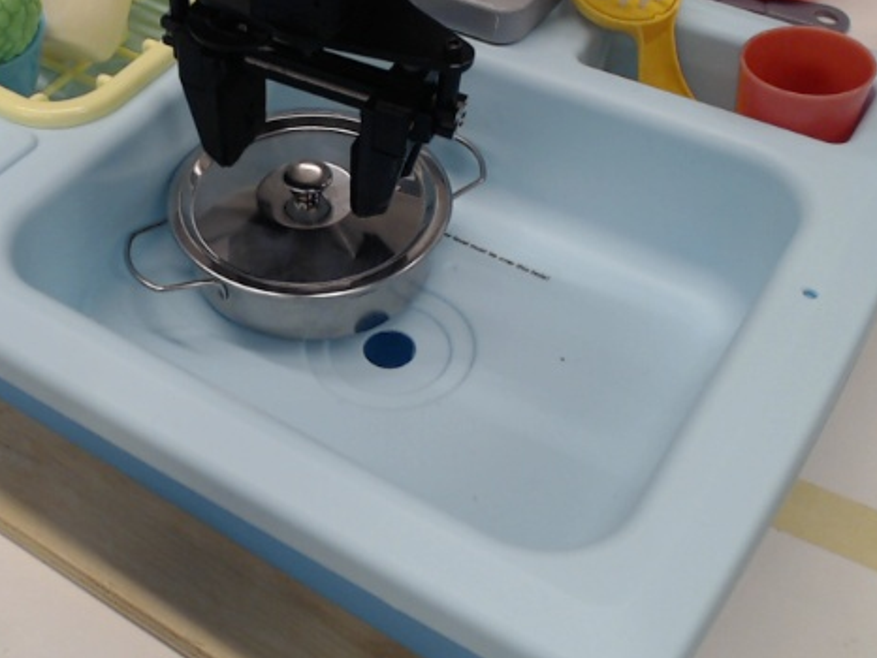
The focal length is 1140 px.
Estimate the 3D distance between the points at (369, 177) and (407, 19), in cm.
5.1
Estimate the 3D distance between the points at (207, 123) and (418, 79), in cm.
7.7
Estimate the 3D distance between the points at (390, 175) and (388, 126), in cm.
2.0
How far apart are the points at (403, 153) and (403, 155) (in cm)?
0.1
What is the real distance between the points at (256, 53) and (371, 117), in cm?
4.4
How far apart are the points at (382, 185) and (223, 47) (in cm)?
6.5
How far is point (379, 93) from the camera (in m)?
0.34
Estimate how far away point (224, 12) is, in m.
0.35
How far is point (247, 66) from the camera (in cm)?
35.8
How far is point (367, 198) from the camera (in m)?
0.36
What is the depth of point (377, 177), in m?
0.35
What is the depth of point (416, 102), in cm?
33.0
